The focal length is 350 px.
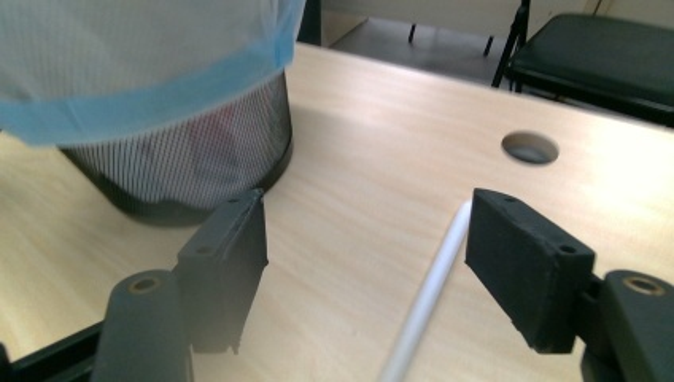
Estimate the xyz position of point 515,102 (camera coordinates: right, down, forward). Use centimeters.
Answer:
(19.8, -9.7, 37.8)

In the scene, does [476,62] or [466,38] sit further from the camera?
[466,38]

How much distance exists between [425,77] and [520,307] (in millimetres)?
402

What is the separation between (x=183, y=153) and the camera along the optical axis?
25.5 cm

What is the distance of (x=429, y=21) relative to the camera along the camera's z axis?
152.2 centimetres

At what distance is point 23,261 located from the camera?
29.5 centimetres

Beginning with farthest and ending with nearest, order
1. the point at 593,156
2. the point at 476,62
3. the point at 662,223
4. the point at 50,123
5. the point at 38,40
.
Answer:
the point at 476,62 > the point at 593,156 > the point at 662,223 > the point at 50,123 > the point at 38,40

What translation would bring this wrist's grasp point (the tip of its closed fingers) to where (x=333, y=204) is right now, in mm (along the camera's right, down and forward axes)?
(-12, 6, 190)

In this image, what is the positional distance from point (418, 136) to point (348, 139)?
0.072 m

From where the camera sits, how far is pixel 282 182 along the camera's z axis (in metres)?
0.327

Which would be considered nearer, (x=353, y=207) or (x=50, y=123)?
(x=50, y=123)

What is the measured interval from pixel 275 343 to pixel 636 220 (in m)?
0.282

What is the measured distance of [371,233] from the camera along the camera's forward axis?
277 mm

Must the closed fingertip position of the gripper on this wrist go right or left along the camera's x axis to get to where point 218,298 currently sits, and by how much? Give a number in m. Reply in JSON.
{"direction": "left", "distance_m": 0.032}

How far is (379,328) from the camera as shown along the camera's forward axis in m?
0.225

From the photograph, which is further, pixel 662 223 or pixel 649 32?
pixel 649 32

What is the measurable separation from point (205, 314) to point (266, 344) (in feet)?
0.572

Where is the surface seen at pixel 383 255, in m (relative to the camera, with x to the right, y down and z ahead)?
(0.036, 0.049, 0.262)

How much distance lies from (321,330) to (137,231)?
0.623 feet

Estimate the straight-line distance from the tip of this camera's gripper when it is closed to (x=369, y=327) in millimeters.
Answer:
142

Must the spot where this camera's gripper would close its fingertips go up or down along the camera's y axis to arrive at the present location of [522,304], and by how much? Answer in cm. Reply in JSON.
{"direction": "down", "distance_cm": 1.9}

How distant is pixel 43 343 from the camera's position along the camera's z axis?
0.241 m

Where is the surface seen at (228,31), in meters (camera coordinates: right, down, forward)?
(-0.060, -0.089, 0.191)

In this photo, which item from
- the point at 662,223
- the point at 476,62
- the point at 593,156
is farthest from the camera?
the point at 476,62

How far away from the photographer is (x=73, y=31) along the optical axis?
0.160 meters

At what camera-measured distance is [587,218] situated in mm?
267
